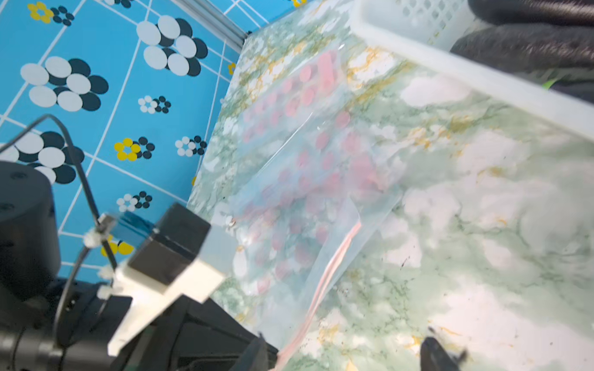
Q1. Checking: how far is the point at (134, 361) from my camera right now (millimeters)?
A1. 195 millimeters.

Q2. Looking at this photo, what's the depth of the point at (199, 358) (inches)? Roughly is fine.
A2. 8 inches.

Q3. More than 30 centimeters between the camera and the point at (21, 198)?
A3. No.

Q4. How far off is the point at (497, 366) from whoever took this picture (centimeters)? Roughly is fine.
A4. 19 centimeters.

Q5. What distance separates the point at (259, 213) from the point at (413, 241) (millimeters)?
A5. 250 millimeters.

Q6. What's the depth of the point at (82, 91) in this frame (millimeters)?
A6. 633 millimeters.

